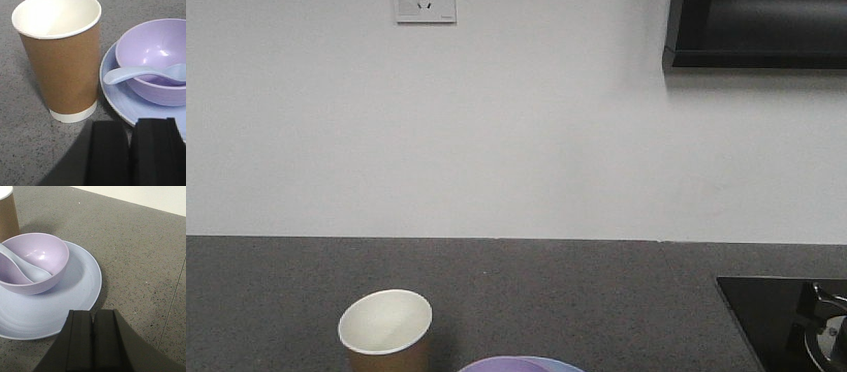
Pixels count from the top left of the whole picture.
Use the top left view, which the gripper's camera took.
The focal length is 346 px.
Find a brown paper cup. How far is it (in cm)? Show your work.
Pixel: (61, 57)
Edges: (28, 56), (100, 56)
Size in pixels = 100 − 28 = 72 px
True size ≈ 7.4 cm
Distance = focal length × true size / size in pixels = 346 × 7.4 / 72 = 35.6 cm
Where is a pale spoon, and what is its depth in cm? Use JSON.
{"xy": [152, 71], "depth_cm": 38.9}
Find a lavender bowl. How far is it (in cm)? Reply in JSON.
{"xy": [173, 60], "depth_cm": 47.2}
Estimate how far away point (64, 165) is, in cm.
8.8
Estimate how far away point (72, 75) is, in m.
0.356
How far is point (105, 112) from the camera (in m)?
0.417
